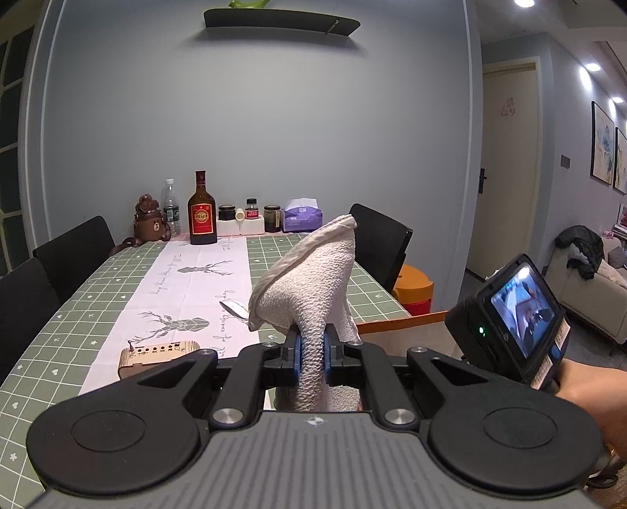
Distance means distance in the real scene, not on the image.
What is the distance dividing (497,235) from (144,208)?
2.685 metres

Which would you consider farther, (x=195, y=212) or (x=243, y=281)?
(x=195, y=212)

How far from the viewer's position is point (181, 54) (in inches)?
32.77

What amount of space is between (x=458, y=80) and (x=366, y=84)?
1.755 ft

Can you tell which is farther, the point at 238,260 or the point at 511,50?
the point at 511,50

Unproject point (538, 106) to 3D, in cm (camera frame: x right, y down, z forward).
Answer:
(179.8, -124.2, 158.2)

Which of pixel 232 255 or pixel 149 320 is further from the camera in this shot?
pixel 232 255

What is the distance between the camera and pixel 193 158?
39.33 inches

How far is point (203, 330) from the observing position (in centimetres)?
49.2

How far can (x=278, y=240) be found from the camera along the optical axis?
1016mm

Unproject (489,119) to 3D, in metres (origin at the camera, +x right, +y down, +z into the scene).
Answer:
(1.665, -1.347, 2.183)

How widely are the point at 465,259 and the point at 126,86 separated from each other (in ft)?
6.107

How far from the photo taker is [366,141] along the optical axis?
1.150 metres

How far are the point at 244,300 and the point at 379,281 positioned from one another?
0.365 meters

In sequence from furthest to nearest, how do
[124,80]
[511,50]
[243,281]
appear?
[511,50]
[124,80]
[243,281]

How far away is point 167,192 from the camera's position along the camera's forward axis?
3.253ft

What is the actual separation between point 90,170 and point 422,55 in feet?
5.060

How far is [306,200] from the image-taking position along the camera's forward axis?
3.781 feet

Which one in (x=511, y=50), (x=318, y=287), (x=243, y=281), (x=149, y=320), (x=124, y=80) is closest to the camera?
(x=318, y=287)

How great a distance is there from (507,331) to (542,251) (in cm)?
240.0

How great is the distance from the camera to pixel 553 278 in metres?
1.821

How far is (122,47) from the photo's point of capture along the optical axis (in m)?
0.738

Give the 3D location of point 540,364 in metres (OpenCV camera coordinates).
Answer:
(0.149, 0.069, 0.141)
